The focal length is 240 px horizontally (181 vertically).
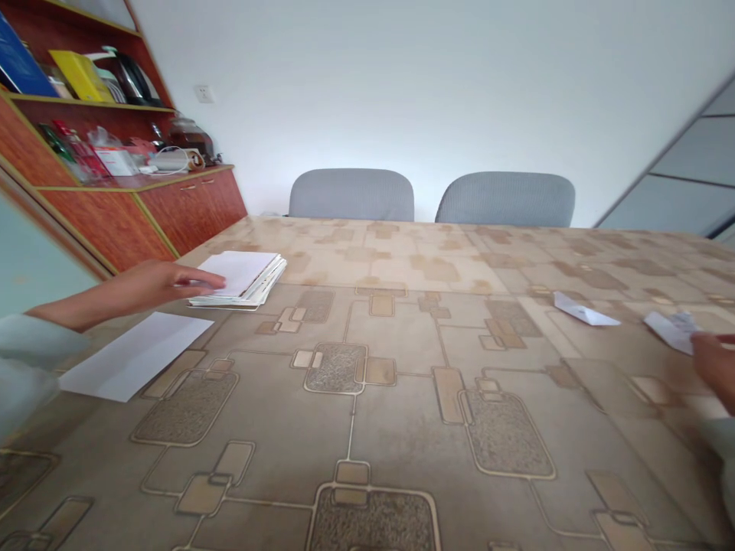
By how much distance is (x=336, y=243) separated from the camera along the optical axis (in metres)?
0.579

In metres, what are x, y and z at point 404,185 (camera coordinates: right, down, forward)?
(0.115, -0.378, 0.762)

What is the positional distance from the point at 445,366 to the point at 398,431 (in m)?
0.102

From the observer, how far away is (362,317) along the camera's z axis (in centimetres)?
36.0

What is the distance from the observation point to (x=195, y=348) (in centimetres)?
29.9

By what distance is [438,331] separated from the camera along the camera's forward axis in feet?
1.120

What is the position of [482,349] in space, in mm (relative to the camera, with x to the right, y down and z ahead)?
(148, 127, 317)

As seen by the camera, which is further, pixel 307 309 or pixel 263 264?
pixel 263 264

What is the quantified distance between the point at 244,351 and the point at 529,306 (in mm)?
432

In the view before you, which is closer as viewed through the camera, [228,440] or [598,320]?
[228,440]

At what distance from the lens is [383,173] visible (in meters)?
0.739

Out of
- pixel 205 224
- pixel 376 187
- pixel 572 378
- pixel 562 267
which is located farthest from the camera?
pixel 205 224

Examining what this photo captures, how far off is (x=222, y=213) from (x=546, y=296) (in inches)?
67.78

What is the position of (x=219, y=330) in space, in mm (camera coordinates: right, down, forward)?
(-203, 100, 325)

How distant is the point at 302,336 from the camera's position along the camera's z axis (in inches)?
12.75

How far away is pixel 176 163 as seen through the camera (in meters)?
1.231

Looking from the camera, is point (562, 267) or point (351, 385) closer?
point (351, 385)

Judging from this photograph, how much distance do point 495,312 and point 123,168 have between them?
5.547 feet

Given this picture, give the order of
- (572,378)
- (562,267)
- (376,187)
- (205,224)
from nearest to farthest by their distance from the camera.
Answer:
(572,378) → (562,267) → (376,187) → (205,224)

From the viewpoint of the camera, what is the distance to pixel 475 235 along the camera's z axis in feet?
2.143

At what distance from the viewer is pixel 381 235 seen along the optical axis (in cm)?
63.5

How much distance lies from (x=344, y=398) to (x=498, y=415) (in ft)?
0.510

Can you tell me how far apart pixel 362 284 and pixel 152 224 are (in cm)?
116.9
